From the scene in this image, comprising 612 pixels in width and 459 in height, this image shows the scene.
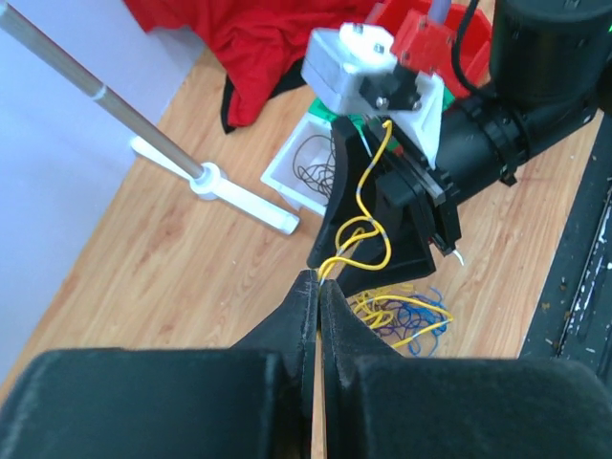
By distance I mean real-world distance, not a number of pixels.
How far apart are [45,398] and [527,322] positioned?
54.5 cm

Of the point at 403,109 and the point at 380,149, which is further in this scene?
the point at 380,149

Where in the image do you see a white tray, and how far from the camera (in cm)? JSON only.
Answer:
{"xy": [280, 187], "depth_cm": 56.6}

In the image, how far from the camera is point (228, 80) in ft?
2.498

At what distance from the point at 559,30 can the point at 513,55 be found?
0.025m

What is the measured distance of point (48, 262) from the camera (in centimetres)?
70.0

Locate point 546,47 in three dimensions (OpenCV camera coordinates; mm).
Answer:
(108, -82, 181)

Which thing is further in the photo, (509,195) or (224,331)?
(224,331)

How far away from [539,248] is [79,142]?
702 millimetres

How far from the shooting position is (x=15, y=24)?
0.378 metres

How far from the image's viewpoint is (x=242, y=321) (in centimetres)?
60.1

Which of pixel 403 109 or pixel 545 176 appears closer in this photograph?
pixel 403 109

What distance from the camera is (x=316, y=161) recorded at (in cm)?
64.9

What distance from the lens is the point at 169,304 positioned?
2.131ft

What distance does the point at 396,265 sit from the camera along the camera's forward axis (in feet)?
0.916

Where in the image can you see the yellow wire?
[360, 201]

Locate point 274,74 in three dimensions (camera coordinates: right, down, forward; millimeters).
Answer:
(-52, -265, 709)

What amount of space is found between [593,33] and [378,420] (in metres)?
0.210

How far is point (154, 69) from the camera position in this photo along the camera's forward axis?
75.0cm
